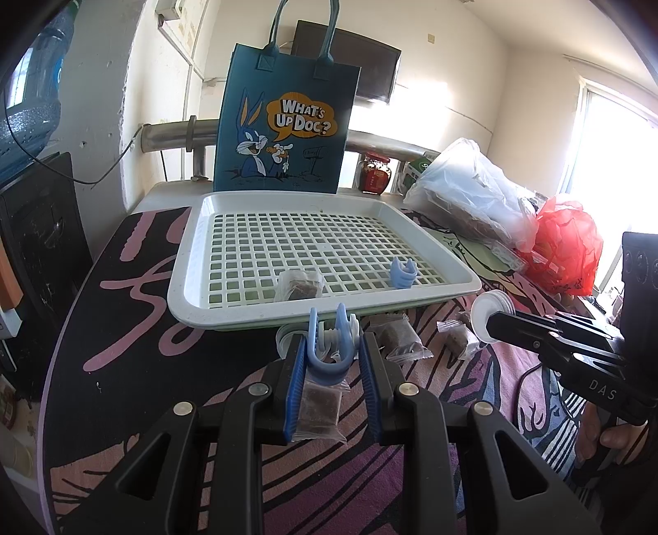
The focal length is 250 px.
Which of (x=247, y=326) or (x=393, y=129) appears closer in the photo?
(x=247, y=326)

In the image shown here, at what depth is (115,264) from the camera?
0.210m

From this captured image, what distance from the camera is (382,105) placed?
1.443 metres

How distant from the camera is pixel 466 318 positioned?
9.21 inches

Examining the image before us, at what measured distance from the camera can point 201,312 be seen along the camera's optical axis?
15.0 centimetres

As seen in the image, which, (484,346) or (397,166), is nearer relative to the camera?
(484,346)

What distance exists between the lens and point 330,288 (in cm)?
23.8

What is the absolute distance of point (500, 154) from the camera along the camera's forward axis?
1.850 m

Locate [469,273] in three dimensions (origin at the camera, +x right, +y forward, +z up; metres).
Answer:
(0.167, 0.273, 0.003)

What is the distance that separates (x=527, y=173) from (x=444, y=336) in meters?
2.368

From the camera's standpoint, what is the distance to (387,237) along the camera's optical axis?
36.4 centimetres

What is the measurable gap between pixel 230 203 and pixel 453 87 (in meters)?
2.231

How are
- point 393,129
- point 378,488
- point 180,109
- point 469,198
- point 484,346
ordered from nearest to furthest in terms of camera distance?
point 378,488 < point 484,346 < point 469,198 < point 180,109 < point 393,129

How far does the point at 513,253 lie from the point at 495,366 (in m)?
0.302

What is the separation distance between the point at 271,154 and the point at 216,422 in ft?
1.551

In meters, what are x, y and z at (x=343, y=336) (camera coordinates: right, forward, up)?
(0.006, 0.120, -0.029)

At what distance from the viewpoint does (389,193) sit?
66.3 centimetres

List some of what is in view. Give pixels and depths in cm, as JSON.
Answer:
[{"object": "red jar", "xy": [374, 173], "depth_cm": 57.3}, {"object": "blue U-shaped clip", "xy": [327, 371], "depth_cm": 11.0}, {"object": "blue cartoon tote bag", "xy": [284, 128], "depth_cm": 41.9}, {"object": "white grid tray", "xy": [185, 288], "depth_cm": 16.5}, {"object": "wrapped brown snack packet", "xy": [298, 284], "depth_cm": 20.0}]
